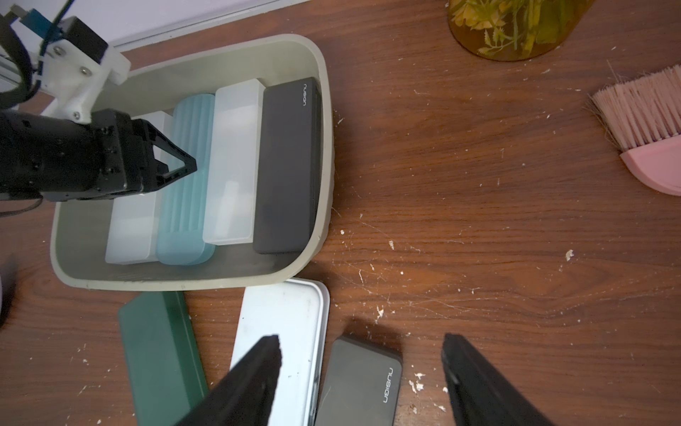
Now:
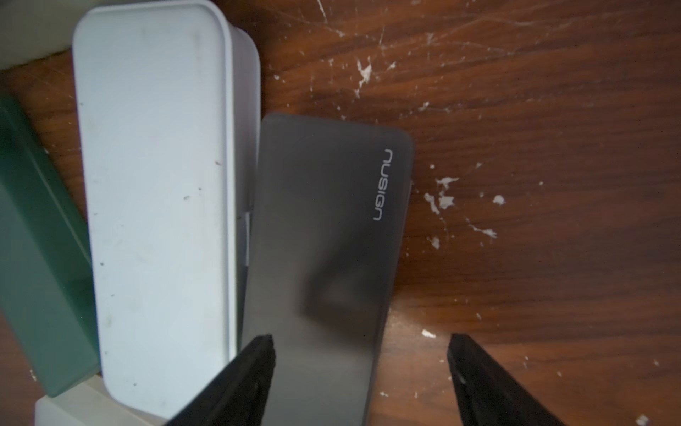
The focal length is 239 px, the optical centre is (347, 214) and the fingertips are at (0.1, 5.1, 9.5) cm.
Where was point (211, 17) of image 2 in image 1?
[316, 292]
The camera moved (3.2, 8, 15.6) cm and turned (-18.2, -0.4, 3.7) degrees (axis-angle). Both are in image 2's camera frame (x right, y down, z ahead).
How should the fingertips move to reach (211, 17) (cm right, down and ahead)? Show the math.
In image 1: (316, 292)
Lens distortion: small, but non-square pixels can throw off triangulation
Depth ≈ 10.8 cm
Right of the camera ≈ -6.2 cm
Down from the camera ≈ -8.3 cm
From the fingertips = (right, down, depth) − fingertips = (-6.2, -8.3, 10.8) − (0.1, 5.1, 9.5) = (-6.3, -13.4, 1.3) cm
Between the fingers? no
